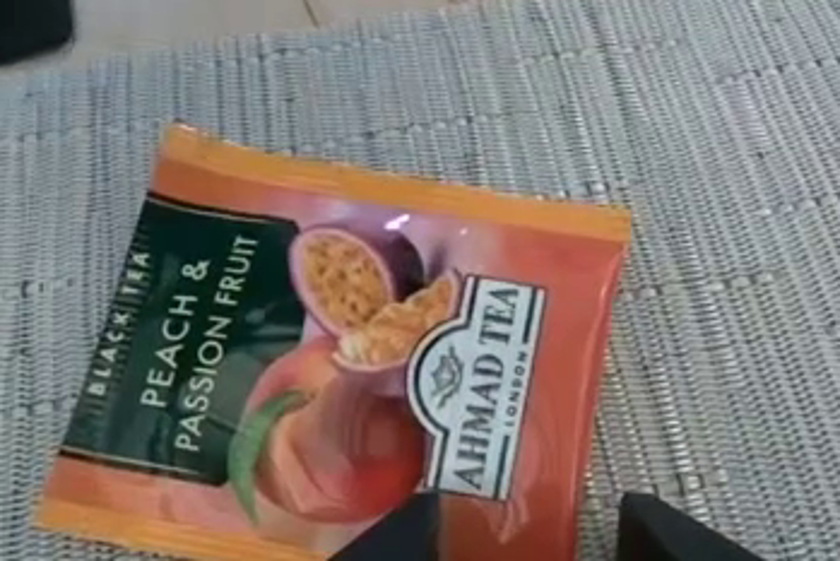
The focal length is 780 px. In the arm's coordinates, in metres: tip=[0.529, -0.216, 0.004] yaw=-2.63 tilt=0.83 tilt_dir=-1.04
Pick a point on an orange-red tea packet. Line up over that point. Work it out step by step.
Orange-red tea packet: pixel (338, 367)
Spot straight below the gripper: (536, 533)
Error right in the image: about -0.029 m
Error up in the image: about 0.022 m
Image right, in the arm's axes = (cos(yaw), sin(yaw)) = (cos(-2.63), sin(-2.63)) = (-0.872, -0.490)
Image up, in the arm's axes = (-sin(yaw), cos(yaw)) = (0.490, -0.872)
Move = error right * image right + error up * image up = -0.029 * (-0.872, -0.490) + 0.022 * (0.490, -0.872) = (0.036, -0.005) m
Goal = tip + move = (0.529, -0.216) + (0.036, -0.005) = (0.565, -0.221) m
Length of the move = sqrt(0.036^2 + (-0.005)^2) = 0.036 m
Lined up to begin with (within 0.02 m)? 0.036 >= 0.02, so no
